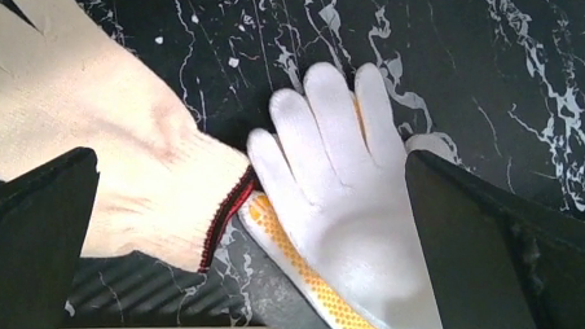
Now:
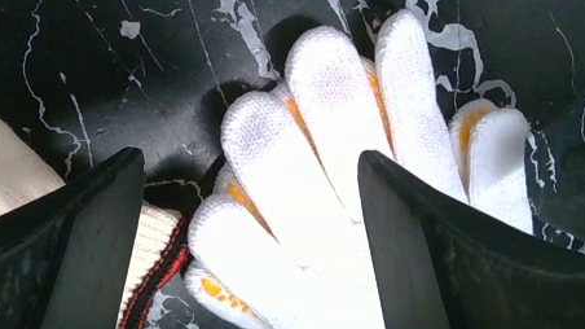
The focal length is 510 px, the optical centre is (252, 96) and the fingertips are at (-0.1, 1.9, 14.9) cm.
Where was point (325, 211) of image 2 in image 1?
[324, 172]
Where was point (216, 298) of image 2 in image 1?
[259, 224]
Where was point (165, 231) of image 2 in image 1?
[243, 165]
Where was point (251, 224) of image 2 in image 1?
[283, 161]
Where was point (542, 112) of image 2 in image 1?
[477, 161]
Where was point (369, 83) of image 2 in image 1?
[352, 101]
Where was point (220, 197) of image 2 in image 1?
[267, 132]
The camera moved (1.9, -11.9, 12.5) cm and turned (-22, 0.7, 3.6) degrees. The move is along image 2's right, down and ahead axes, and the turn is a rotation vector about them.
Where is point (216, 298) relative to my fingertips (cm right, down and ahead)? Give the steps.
In image 1: (259, 224)
Lens distortion: small
With the camera's turn undone = (259, 224) rotated by (22, -0.7, -3.6) degrees = (254, 25)
Disparity in y = 25 − 298 = -273 px
Pixels from centre = 25 − 96 = -71 px
Depth = (focal length × move down − pixels from centre × move ahead) ÷ disparity = (510 × (-11.9) − (-71) × 12.5) ÷ (-273) = (-6069 − (-887.5)) ÷ (-273) = -5181.5 ÷ (-273) = 19.0 cm
Right of the camera = (x − centre x) × depth ÷ focal length = (216 − 252) × 19.0 ÷ 510 = -1.3 cm
Down from the camera = (y − centre y) × depth ÷ focal length = (298 − 96) × 19.0 ÷ 510 = 7.5 cm
From the fingertips = (right, down, depth) − fingertips = (-1.3, 7.5, 19.0) − (-0.1, 1.9, 14.9) = (-1.2, 5.6, 4.1) cm
Would closing now pinch that exact spot? no
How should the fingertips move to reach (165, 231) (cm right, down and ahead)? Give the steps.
In image 1: (243, 165)
Lens distortion: small
With the camera's turn undone = (243, 165) rotated by (22, -0.7, -3.6) degrees = (235, -33)
Disparity in y = -33 − 231 = -264 px
Pixels from centre = -33 − 96 = -129 px
Depth = (focal length × move down − pixels from centre × move ahead) ÷ disparity = (510 × (-11.9) − (-129) × 12.5) ÷ (-264) = (-6069 − (-1612.5)) ÷ (-264) = -4456.5 ÷ (-264) = 16.9 cm
Right of the camera = (x − centre x) × depth ÷ focal length = (165 − 252) × 16.9 ÷ 510 = -2.9 cm
Down from the camera = (y − centre y) × depth ÷ focal length = (231 − 96) × 16.9 ÷ 510 = 4.5 cm
From the fingertips = (right, down, depth) − fingertips = (-2.9, 4.5, 16.9) − (-0.1, 1.9, 14.9) = (-2.8, 2.6, 2.0) cm
Would closing now pinch that exact spot? no
